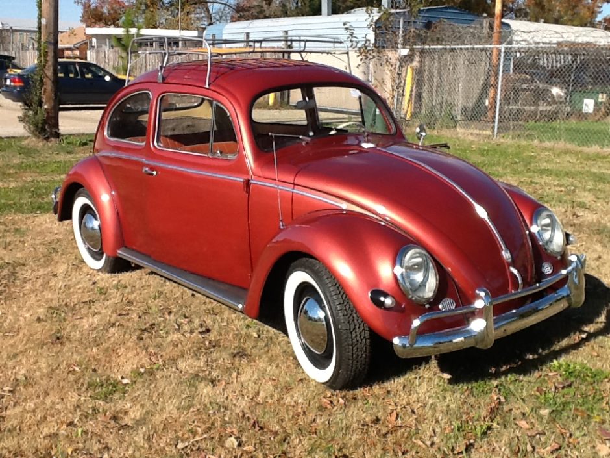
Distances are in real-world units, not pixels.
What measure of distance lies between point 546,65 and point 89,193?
13.4 m

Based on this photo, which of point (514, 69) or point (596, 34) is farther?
point (596, 34)

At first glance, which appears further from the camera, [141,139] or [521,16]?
[521,16]

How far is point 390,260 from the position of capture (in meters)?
3.47

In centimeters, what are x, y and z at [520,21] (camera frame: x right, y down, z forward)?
(743, -713, 2434)

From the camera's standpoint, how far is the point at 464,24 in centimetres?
2120

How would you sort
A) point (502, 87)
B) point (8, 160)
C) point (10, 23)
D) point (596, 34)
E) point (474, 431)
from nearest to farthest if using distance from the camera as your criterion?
point (474, 431)
point (8, 160)
point (502, 87)
point (596, 34)
point (10, 23)

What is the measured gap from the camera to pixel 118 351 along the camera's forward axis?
439 centimetres

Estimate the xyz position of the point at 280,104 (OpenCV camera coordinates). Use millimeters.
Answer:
(-164, -834, 4758)

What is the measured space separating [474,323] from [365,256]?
0.63 metres

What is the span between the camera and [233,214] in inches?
174

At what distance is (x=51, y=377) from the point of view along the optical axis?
404 cm

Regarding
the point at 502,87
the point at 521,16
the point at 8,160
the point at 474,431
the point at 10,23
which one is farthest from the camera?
the point at 10,23

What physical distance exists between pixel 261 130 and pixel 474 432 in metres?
2.23

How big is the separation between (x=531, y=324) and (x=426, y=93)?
1188 centimetres

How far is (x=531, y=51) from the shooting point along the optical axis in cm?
1411

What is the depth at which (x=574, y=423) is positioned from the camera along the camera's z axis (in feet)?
11.5

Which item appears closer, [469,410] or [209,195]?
[469,410]

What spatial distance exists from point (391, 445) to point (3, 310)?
3.08m

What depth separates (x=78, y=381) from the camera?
3.99m

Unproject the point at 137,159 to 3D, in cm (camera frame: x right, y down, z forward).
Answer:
(-122, -51, 515)

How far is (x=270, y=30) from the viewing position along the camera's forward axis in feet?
72.4

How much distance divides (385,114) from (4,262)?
3446 mm
